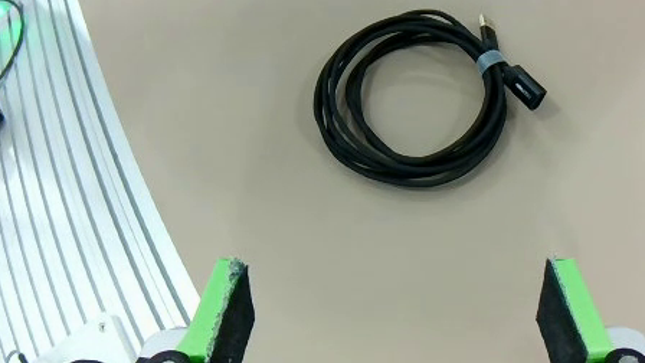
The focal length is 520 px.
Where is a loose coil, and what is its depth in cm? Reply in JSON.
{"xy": [336, 97], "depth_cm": 37.2}
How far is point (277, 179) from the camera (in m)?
0.37
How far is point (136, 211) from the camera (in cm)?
54.2
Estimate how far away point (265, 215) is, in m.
0.36
